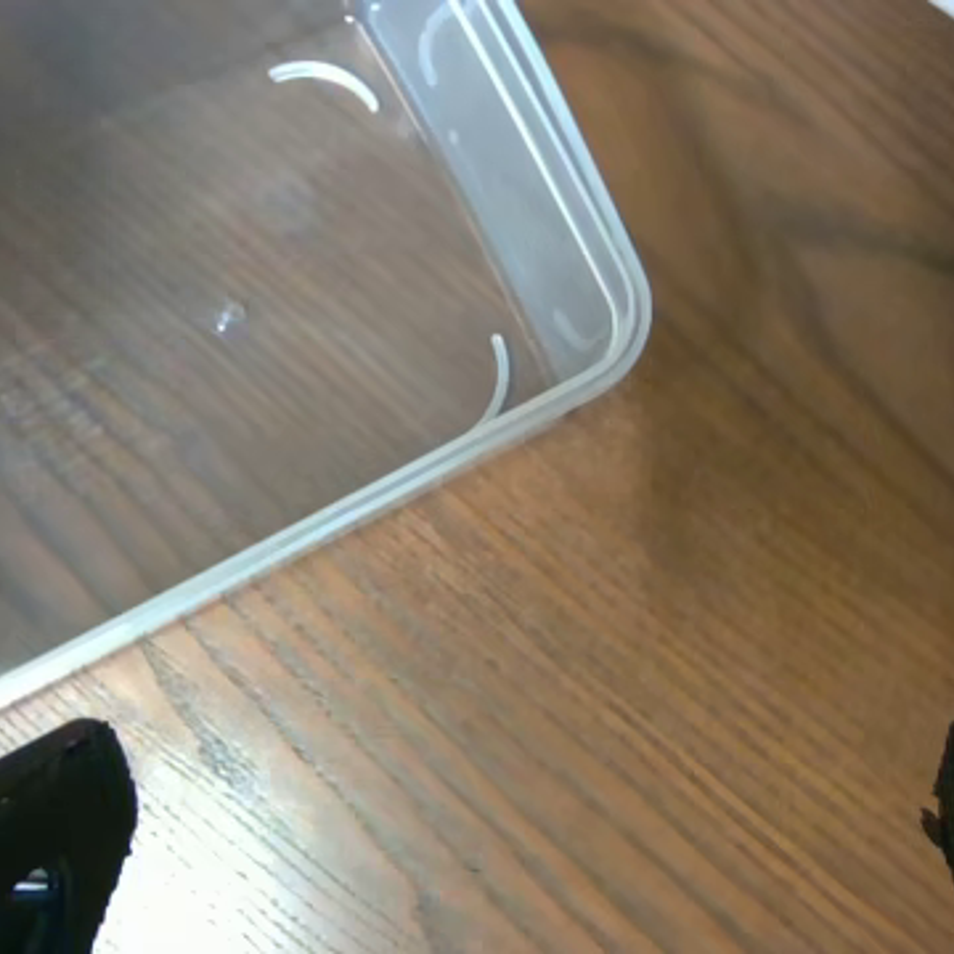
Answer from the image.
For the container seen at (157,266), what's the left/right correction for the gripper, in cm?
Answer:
12.0 centimetres left
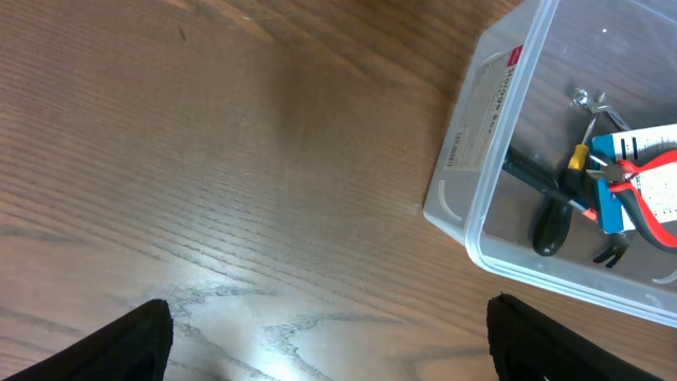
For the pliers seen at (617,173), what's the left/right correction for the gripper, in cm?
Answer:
20.5 centimetres right
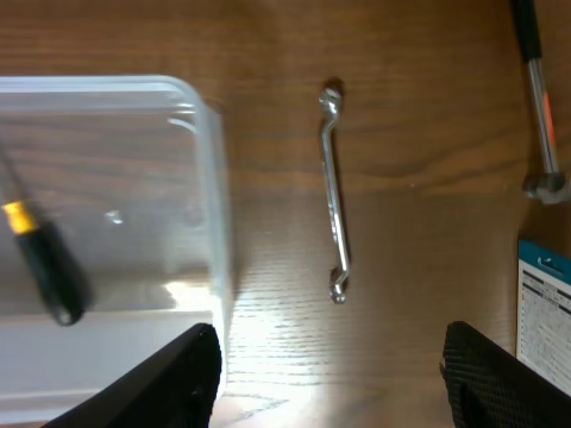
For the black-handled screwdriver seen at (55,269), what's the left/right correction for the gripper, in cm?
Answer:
20.5 centimetres left
